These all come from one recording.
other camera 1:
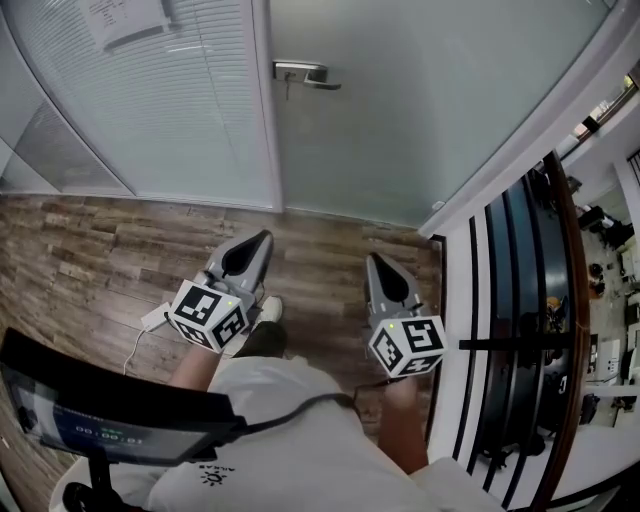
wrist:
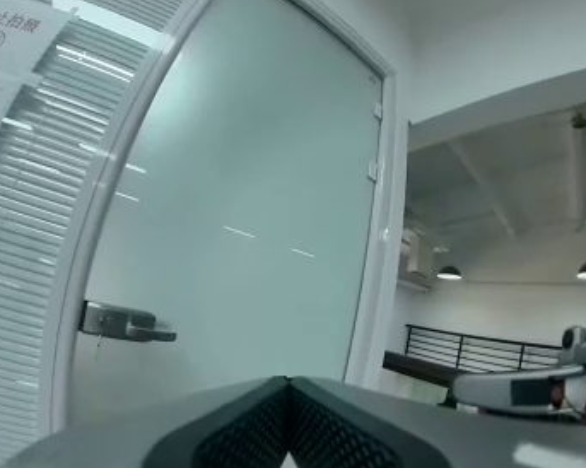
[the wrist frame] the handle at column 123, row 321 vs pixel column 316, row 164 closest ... the handle at column 123, row 321
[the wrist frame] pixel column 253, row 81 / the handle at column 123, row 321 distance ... 30.8 in
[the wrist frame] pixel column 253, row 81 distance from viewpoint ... 29.8 in
